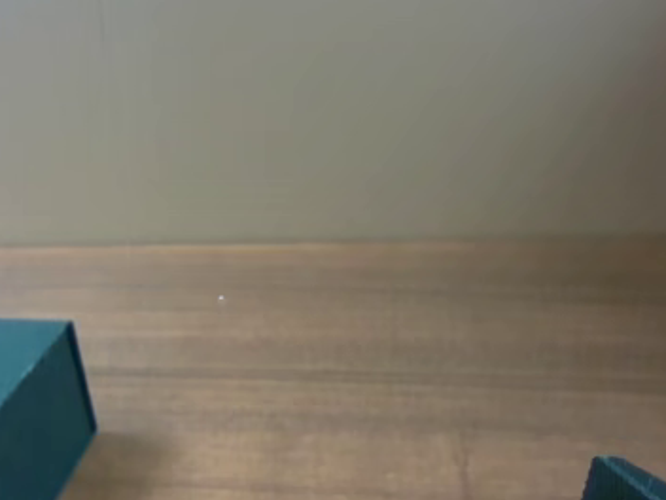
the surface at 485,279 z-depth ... 560 millimeters
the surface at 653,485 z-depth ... 83 millimeters
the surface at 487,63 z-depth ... 569 millimeters
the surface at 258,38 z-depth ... 558 millimeters
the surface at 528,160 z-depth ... 608 millimeters
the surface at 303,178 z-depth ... 615 millimeters
